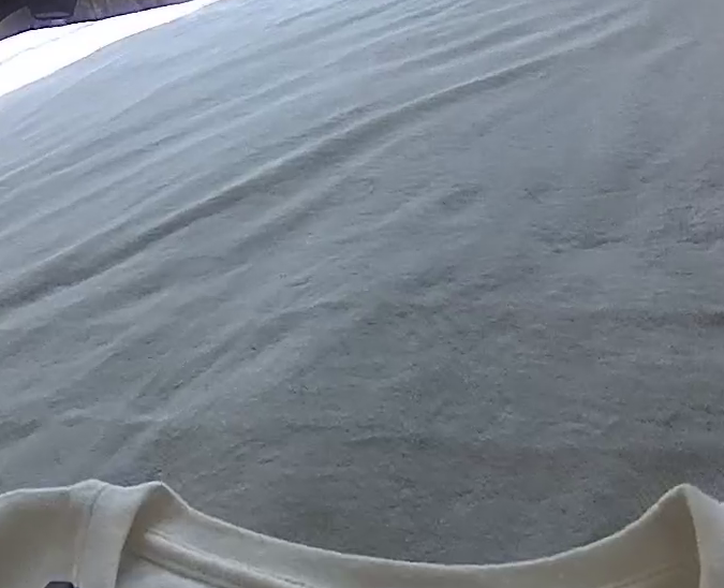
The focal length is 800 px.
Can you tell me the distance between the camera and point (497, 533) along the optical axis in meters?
0.17

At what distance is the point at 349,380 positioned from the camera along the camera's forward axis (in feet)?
0.77

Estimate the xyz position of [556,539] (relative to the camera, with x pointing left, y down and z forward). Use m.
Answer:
(-0.044, 0.052, 0.167)

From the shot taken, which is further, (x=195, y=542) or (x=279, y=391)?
(x=279, y=391)

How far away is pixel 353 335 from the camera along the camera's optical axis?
0.832ft

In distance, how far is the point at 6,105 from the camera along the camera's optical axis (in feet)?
2.90

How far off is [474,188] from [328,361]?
0.421 ft

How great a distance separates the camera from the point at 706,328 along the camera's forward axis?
0.22m

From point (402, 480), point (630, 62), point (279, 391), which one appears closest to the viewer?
point (402, 480)

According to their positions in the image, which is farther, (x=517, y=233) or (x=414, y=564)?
(x=517, y=233)

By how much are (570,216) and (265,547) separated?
18.2 centimetres

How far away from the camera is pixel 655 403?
198 millimetres

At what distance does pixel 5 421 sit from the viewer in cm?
25.6

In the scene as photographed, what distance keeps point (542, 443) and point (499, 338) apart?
0.05 meters

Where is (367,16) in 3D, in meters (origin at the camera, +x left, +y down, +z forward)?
(-0.012, -0.273, 0.756)

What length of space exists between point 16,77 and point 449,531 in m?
1.10

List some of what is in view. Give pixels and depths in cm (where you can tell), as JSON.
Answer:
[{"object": "collar", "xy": [392, 572]}, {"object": "grey bedspread", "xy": [383, 232], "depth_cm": 31.6}]

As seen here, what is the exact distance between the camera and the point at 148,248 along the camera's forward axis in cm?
36.0
